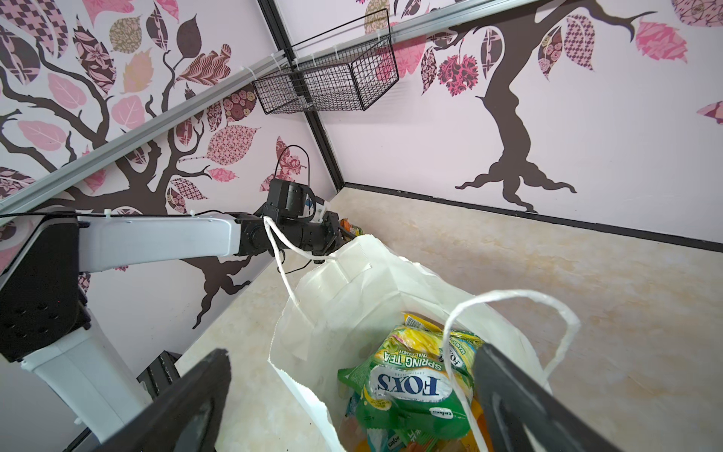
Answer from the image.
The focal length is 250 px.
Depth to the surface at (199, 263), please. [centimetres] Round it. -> 70
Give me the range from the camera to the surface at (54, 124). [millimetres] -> 474
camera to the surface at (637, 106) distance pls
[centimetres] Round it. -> 42
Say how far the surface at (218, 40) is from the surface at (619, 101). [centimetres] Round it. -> 85
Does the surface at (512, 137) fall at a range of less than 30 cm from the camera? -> No.
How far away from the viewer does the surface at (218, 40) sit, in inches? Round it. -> 25
